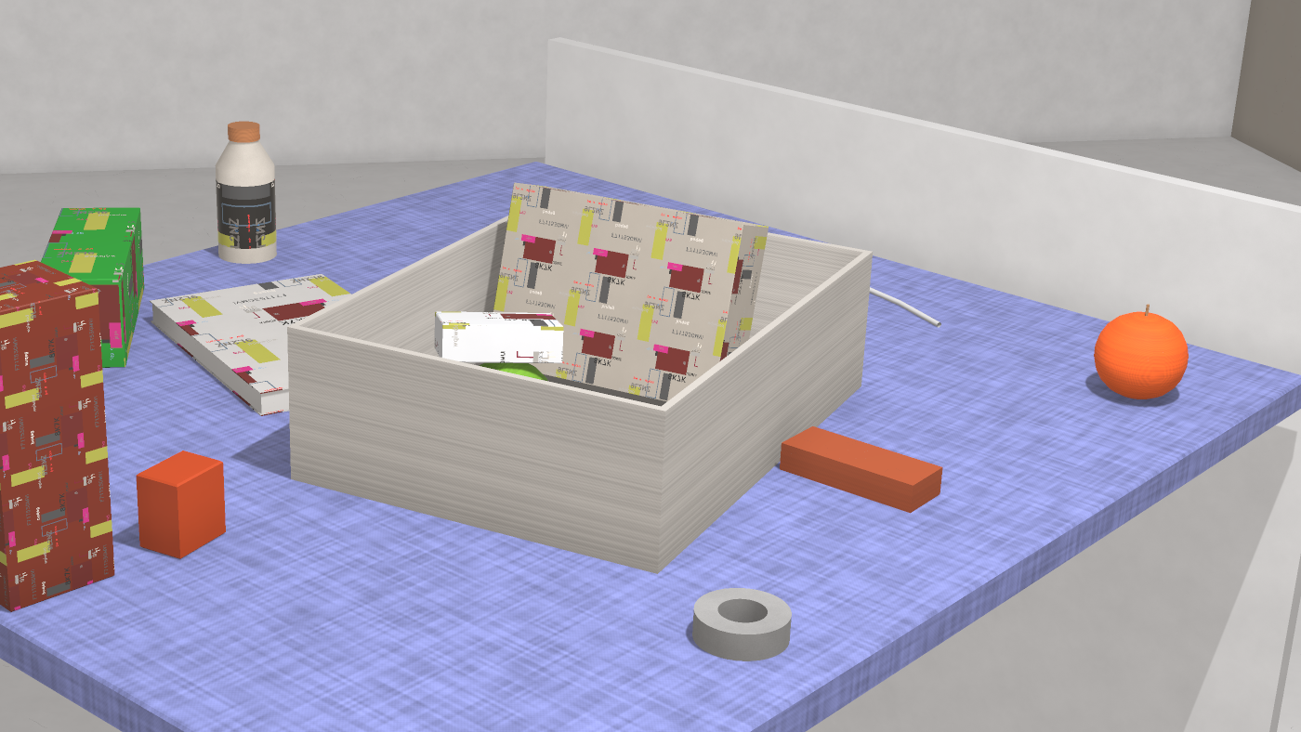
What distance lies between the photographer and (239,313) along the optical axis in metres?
1.766

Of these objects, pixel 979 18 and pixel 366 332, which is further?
pixel 979 18

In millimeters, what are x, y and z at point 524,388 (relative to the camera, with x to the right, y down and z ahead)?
(-86, 15, 1384)

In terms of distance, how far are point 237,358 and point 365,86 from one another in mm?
3032

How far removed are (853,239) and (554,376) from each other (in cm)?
51.3

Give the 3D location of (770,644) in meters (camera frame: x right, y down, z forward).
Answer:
(0.076, 0.175, 1.279)

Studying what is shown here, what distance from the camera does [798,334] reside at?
1.551 m

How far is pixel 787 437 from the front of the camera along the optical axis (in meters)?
1.574

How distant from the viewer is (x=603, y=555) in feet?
4.588

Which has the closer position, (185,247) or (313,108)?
(185,247)

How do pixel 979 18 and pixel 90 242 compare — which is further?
pixel 979 18

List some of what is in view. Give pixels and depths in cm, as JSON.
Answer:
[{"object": "bottle", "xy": [245, 198], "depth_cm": 192.9}]

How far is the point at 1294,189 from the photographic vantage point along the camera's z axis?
4.799m

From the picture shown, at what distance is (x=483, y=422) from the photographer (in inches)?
55.41

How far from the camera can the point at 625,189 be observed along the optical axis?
2239 mm

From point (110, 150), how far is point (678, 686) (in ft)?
11.684

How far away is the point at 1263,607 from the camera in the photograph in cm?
190.5

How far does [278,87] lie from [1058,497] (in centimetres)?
332.7
